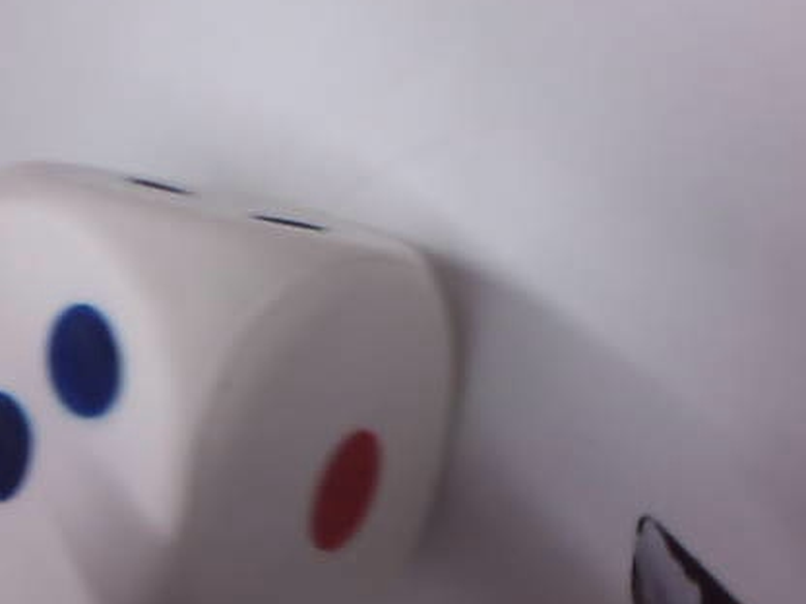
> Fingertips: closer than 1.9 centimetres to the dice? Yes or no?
No.
